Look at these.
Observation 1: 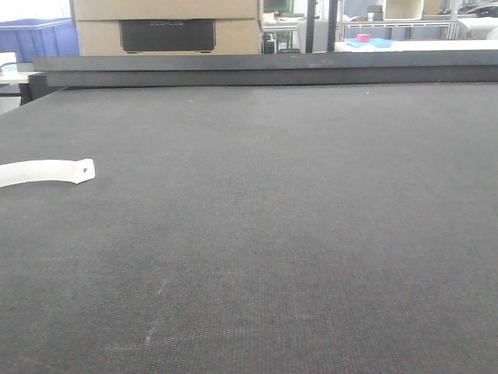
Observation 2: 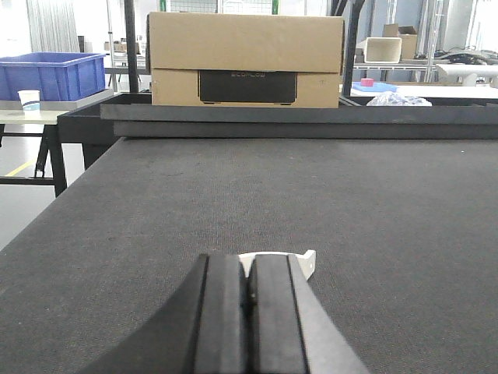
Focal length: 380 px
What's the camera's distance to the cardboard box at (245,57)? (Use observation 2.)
35.5 inches
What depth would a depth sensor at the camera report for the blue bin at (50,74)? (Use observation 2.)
54.7 inches
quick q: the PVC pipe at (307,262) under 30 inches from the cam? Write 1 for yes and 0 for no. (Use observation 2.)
1
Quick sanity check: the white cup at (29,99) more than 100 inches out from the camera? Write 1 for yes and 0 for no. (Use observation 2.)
0
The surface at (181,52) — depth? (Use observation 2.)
35.0 inches
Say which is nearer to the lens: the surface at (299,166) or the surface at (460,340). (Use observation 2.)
The surface at (460,340)
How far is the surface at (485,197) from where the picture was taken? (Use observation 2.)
23.7 inches
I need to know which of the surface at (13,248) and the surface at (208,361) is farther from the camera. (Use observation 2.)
The surface at (13,248)
